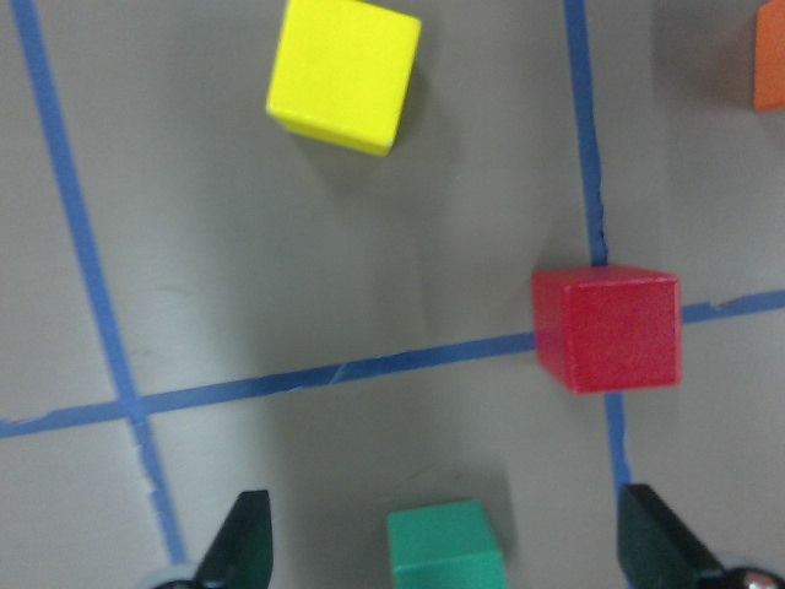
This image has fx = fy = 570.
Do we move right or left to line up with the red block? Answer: Right.
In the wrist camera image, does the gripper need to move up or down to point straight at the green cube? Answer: Down.
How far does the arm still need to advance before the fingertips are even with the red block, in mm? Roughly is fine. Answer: 82 mm.
